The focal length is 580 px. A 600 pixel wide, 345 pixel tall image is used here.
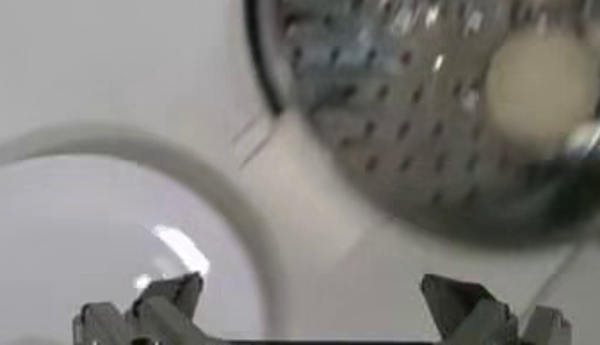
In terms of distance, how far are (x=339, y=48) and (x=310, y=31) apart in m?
0.022

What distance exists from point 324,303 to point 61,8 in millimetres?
345

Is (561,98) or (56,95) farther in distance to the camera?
(56,95)

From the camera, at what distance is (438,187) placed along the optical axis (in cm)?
39.7

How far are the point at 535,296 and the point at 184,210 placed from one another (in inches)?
14.31

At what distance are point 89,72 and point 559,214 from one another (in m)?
0.368

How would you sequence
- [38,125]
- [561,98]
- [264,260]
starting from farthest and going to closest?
[264,260], [38,125], [561,98]

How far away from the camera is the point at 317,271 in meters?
0.543

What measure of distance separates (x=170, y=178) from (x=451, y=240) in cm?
23.6

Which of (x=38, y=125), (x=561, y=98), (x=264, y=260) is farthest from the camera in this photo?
(x=264, y=260)

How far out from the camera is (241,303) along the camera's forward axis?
516 mm

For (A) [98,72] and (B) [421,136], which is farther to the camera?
(A) [98,72]

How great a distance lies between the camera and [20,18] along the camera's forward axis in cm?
45.6

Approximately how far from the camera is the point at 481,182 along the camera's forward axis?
15.80 inches

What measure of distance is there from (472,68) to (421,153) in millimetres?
67

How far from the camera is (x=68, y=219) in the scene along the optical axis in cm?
47.7

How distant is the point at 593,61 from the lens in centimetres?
36.9

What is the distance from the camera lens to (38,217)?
46.9 cm

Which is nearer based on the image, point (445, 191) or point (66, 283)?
point (445, 191)

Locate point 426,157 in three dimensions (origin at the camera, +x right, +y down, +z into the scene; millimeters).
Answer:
(85, -10, 395)

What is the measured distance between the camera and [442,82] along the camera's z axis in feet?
1.276

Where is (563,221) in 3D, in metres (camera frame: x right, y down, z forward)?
(0.159, 0.029, 0.357)

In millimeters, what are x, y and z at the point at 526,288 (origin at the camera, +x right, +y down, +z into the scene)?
(227, 117, 596)
